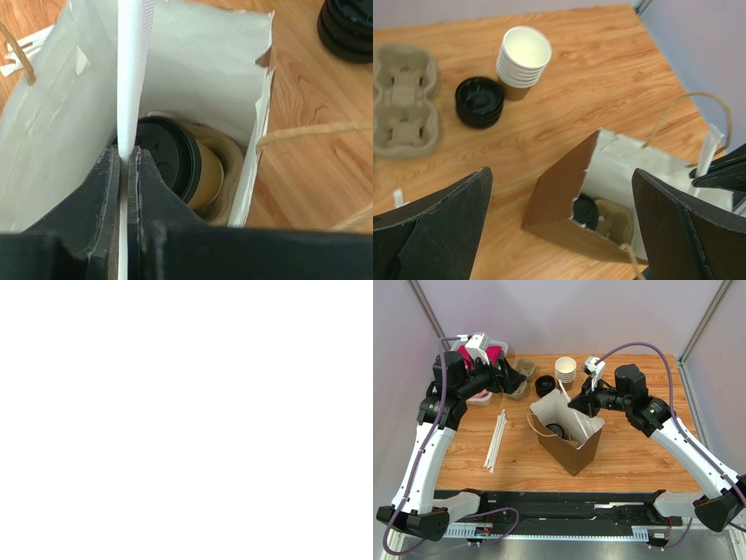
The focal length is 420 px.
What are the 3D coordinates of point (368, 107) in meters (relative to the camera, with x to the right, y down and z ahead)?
(0.192, -0.036, 0.478)

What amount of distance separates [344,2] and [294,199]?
213 millimetres

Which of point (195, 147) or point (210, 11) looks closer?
point (210, 11)

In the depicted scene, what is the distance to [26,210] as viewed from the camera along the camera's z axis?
25.6 cm

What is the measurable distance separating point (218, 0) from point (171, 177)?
291 mm

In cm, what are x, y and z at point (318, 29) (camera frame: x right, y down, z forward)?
(14.6, -12.5, 48.6)

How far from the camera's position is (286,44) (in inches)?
19.95

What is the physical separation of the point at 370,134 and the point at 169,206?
42.4 centimetres

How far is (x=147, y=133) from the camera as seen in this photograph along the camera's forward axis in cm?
35.2

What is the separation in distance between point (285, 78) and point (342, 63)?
0.065m

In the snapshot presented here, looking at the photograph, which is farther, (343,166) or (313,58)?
(313,58)

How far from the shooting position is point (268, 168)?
466 millimetres

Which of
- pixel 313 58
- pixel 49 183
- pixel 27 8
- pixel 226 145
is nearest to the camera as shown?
pixel 49 183

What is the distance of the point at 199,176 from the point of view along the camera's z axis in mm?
344

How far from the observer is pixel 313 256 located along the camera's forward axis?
35 mm

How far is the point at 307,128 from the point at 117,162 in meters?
0.372

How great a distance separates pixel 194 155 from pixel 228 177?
8.9cm

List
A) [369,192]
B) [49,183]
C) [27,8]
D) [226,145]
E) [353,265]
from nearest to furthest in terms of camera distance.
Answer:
1. [353,265]
2. [49,183]
3. [226,145]
4. [369,192]
5. [27,8]

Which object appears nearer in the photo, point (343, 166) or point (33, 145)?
point (33, 145)

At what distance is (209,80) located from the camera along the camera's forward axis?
12.25 inches

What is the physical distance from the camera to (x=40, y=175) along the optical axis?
10.55 inches

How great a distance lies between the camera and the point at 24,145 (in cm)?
23.9

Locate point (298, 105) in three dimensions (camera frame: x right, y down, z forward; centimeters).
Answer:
(12.2, -3.9, 48.4)
